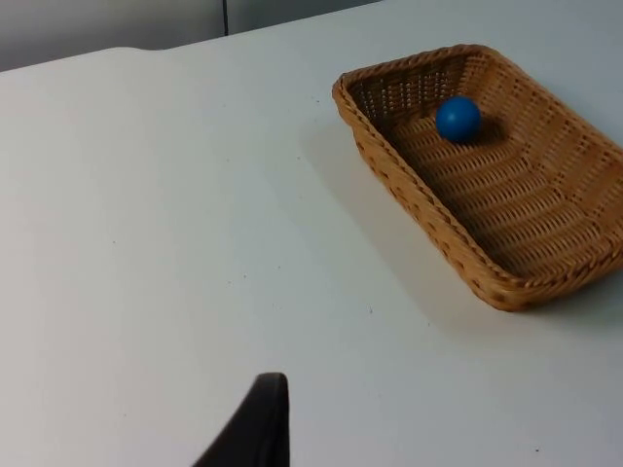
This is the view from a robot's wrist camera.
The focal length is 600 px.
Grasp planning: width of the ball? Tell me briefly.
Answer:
The ball is roughly 1.9in across.
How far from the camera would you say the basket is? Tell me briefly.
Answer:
From where the picture was taken, the basket is about 21.1in away.
